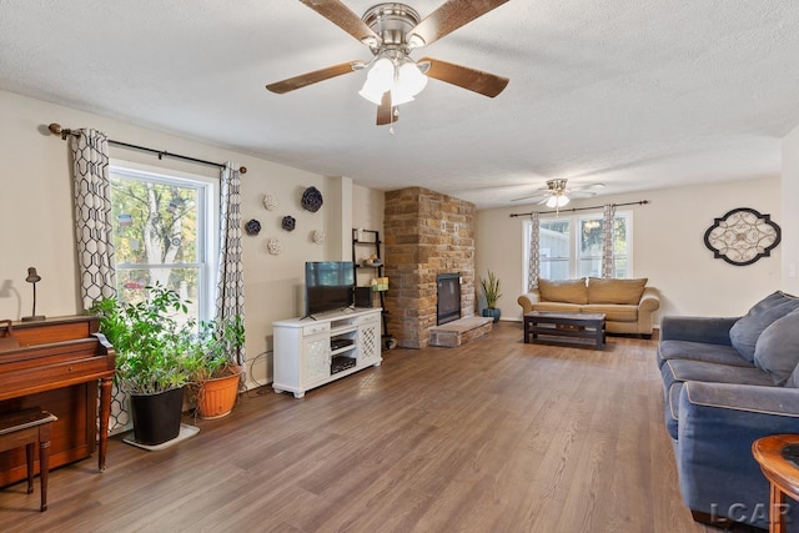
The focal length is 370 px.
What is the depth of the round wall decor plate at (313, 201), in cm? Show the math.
Endpoints: (312, 186), (312, 212)
True size: about 31.1 cm
Apparent size = 212 - 186 = 26 px
Depth = focal length * true size / apparent size = 370 * 31.1 / 26 = 442.6 cm
